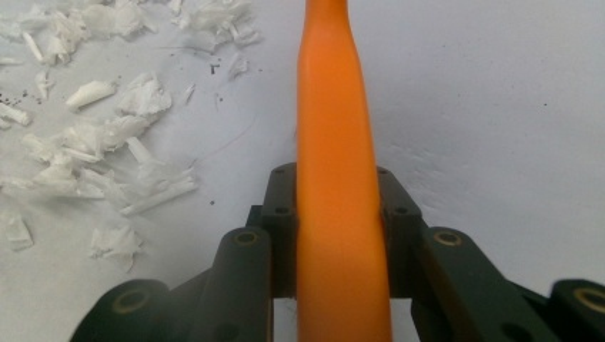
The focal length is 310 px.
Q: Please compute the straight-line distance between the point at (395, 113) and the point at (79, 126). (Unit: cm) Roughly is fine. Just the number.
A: 18
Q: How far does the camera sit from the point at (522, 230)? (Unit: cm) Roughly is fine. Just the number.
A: 14
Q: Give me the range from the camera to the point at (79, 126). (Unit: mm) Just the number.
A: 176
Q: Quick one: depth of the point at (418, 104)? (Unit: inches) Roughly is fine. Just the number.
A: 7
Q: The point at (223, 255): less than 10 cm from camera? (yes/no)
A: Yes.
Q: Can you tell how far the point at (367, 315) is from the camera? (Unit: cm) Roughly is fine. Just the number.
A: 7
